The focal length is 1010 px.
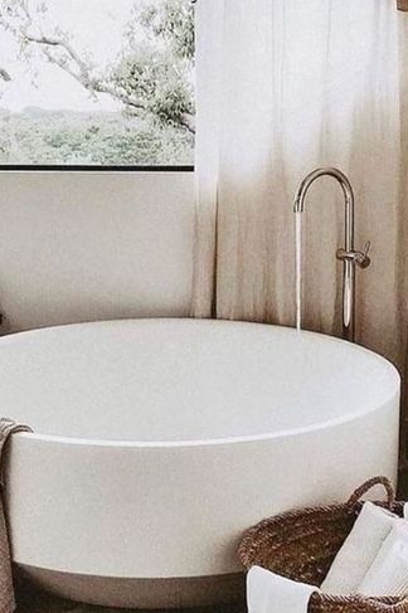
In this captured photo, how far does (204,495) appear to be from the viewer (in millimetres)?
2417

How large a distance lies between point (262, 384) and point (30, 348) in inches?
31.7

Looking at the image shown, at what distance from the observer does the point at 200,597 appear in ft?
8.42

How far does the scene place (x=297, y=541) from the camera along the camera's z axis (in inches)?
98.8

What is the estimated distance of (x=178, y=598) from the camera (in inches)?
101

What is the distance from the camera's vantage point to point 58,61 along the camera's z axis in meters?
3.82

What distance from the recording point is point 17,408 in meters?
3.35

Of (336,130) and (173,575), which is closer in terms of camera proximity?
(173,575)

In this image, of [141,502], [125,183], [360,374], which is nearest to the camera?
[141,502]

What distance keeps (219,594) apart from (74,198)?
68.4 inches

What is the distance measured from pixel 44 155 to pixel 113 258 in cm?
49

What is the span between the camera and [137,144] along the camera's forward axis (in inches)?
150

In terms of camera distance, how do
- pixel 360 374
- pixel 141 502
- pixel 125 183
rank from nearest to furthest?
pixel 141 502 → pixel 360 374 → pixel 125 183

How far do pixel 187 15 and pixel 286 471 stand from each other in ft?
6.50

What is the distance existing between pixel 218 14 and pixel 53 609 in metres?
2.06

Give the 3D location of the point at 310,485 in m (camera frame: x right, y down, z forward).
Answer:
(0.26, 0.44, 2.53)

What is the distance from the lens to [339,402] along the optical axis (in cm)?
325

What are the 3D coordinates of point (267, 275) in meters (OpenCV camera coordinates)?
(0.23, -0.12, 3.67)

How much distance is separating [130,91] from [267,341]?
111 centimetres

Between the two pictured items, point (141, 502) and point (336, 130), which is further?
point (336, 130)

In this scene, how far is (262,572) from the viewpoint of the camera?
7.28 feet

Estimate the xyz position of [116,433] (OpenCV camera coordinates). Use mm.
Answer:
(-303, 436, 3514)
